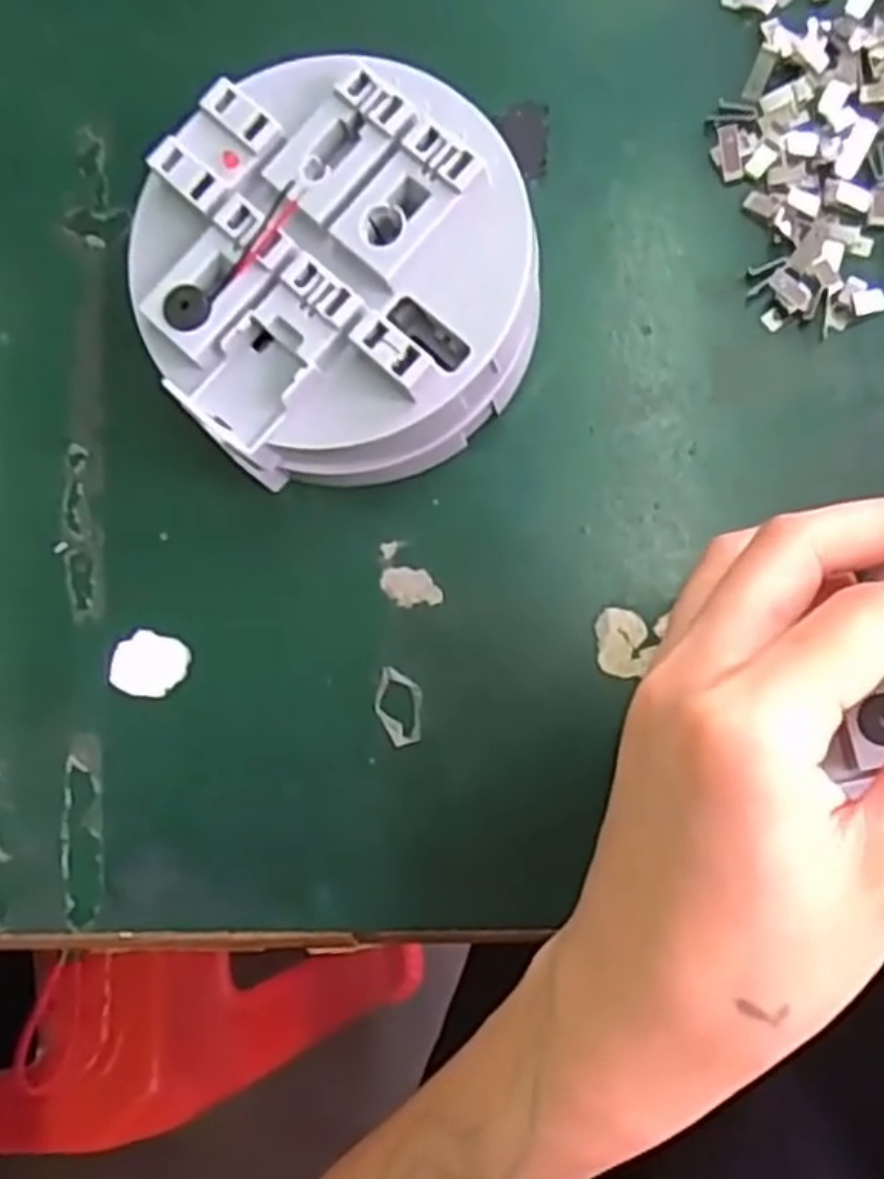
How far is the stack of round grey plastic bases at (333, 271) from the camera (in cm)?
25.4
